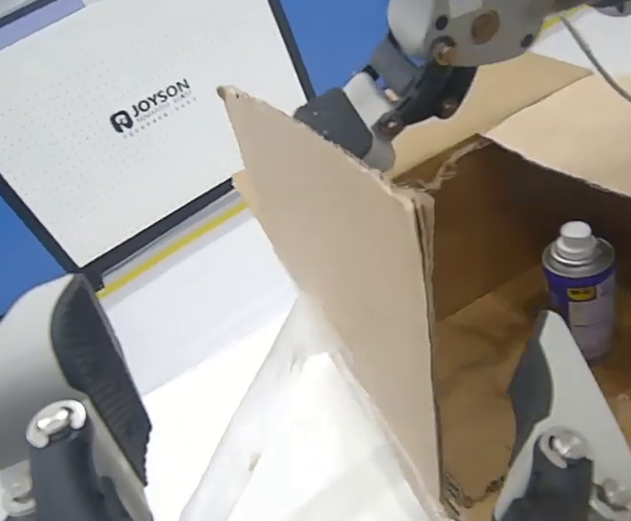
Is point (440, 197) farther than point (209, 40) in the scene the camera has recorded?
No

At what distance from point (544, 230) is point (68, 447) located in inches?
17.21

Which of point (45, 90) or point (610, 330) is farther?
point (45, 90)

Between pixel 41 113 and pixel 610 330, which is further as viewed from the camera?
pixel 41 113

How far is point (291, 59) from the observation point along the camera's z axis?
2.353 metres

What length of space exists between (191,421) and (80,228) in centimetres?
200.0

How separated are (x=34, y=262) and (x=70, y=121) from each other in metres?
0.665

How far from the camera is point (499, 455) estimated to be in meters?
0.310

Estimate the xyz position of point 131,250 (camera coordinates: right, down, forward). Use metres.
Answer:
(-0.945, -0.055, 2.324)

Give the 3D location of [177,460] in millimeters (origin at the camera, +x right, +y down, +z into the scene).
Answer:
(-133, 193, 422)

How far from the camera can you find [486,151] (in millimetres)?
363

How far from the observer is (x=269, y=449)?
393 millimetres

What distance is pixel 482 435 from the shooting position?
32.6cm

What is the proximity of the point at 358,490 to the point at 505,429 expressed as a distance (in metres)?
0.119

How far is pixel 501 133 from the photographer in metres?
0.356

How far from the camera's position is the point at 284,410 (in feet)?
1.382

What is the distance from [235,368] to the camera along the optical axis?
0.496 metres
